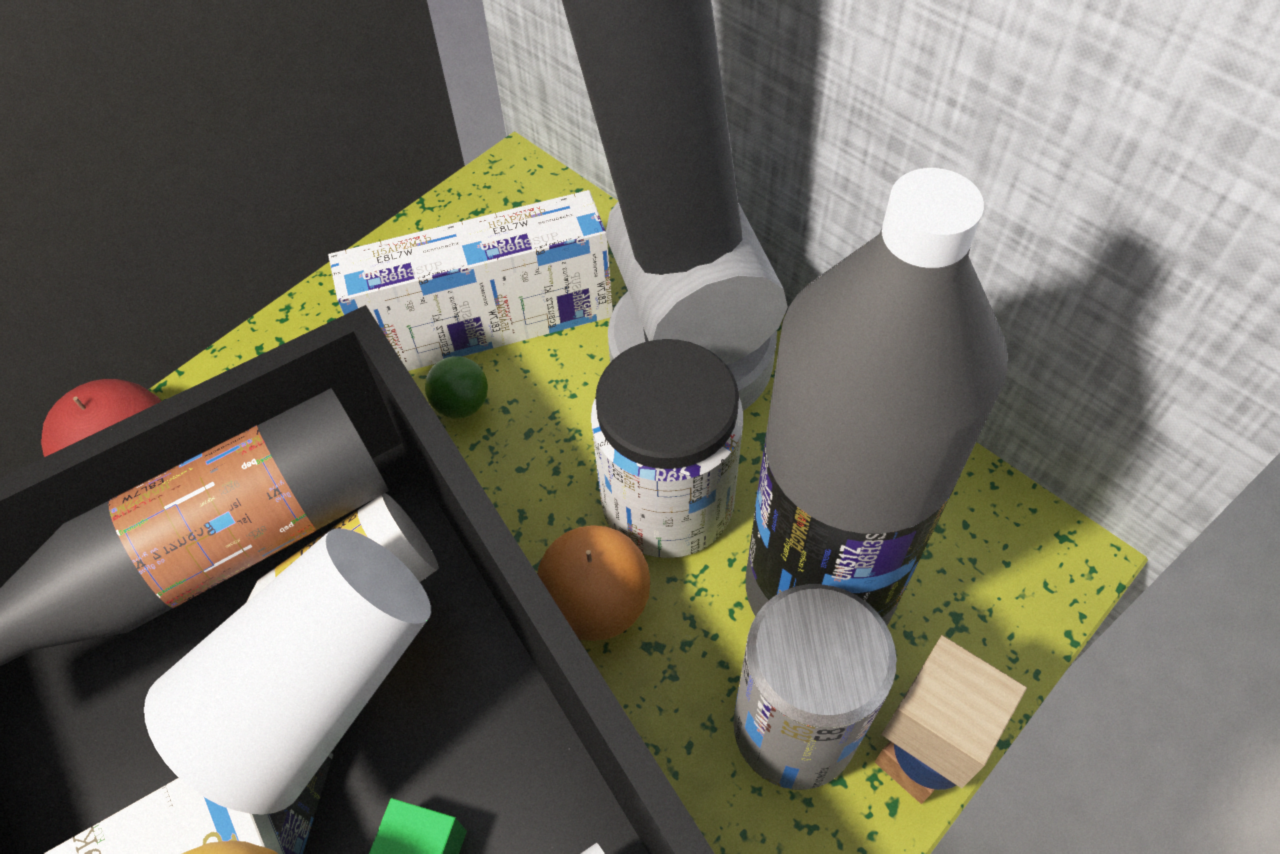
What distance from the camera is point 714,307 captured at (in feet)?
1.870

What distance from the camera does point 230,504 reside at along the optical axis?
0.479 metres

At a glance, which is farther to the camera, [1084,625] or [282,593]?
[1084,625]

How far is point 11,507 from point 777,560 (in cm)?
38.4

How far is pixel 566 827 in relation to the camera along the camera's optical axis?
0.526 metres

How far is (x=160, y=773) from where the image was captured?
0.547 meters

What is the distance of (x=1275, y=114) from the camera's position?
0.385 meters

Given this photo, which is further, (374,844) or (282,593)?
(374,844)

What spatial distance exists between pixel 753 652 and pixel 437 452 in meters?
0.185

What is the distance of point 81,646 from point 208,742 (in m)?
0.206

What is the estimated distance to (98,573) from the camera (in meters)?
0.463

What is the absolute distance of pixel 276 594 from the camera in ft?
1.457

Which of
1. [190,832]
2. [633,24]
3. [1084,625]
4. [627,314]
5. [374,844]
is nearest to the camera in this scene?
[633,24]

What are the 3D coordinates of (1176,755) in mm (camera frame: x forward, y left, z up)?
(1257, -660, -404)

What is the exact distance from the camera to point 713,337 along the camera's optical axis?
23.37 inches

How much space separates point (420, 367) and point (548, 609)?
27.5cm

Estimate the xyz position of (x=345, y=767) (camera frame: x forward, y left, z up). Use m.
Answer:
(0.546, 0.157, -0.182)
